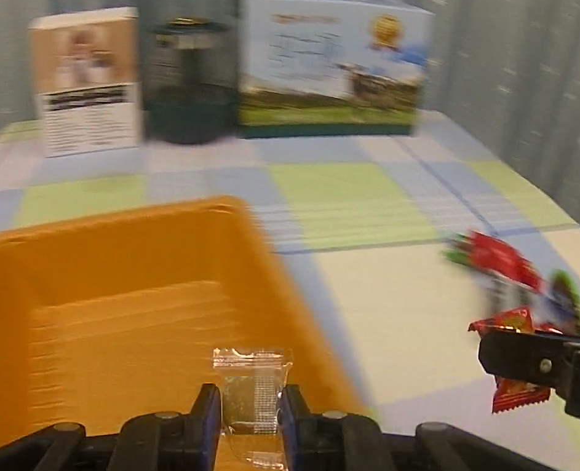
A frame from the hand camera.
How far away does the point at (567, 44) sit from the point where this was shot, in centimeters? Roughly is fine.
The camera is 93 cm from the point at (567, 44).
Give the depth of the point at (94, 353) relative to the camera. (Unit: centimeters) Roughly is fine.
31 cm from the camera.
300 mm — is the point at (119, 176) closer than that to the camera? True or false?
false
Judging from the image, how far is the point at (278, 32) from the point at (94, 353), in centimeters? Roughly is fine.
I'd say 46 cm.
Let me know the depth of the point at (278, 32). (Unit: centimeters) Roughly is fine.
Maybe 57 cm.
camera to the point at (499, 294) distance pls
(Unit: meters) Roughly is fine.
That's 0.37 m.
